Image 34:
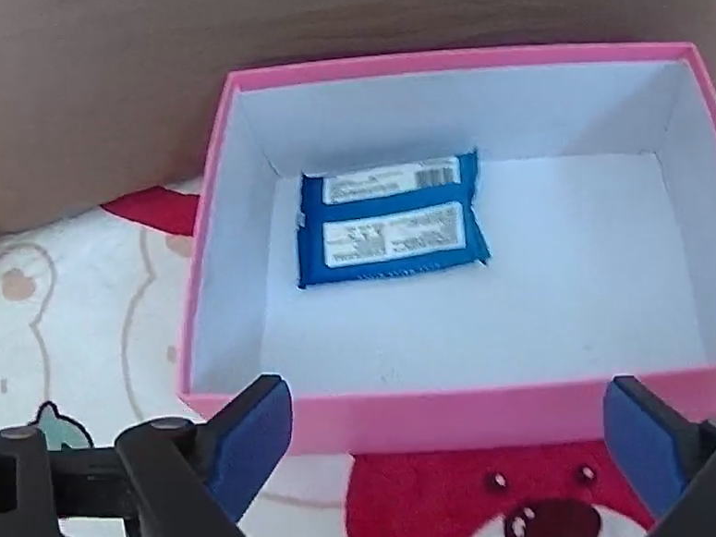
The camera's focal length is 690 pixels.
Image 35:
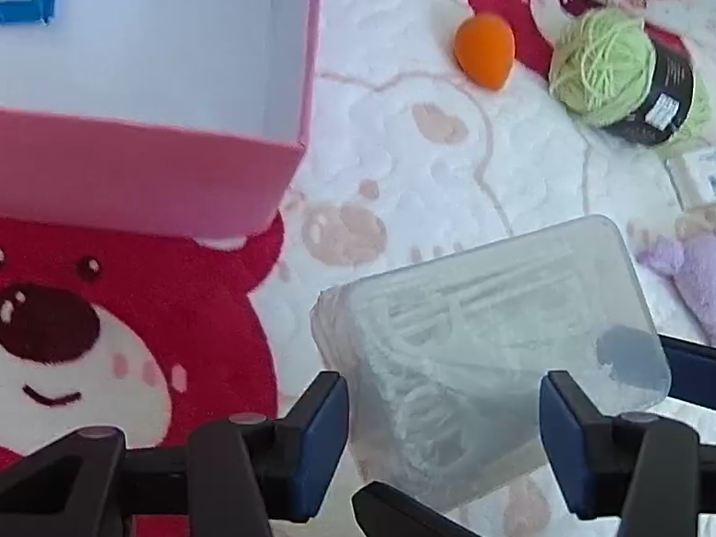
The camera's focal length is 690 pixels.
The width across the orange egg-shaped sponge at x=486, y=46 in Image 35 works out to 4.3 centimetres.
